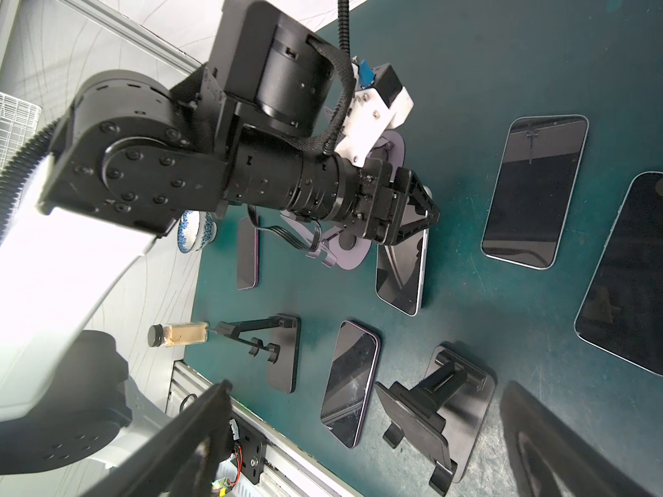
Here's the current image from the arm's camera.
Q1. So how far away from us is the spot at pixel (653, 48) in this picture (inches)? Number only.
A1. 8.8

Q2. So how far away from us is the spot at pixel (426, 181) in this picture (inches)? Number only.
A2. 14.4

Q3. So how far away from us is the spot at pixel (485, 35) in this picture (inches)? Number only.
A3. 13.3

Q4. So how far away from us is the spot at pixel (213, 471) in this picture (inches)? Number only.
A4. 3.7

Q5. So how far away from us is the spot at pixel (370, 462) in this picture (inches)? Number only.
A5. 14.4

Q6. So how far away from us is the spot at pixel (240, 53) in this picture (inches)? Number only.
A6. 6.4

Q7. Please report the distance between the lens and the spot at pixel (98, 278). Report lengths in inches. Number only.
A7. 8.3

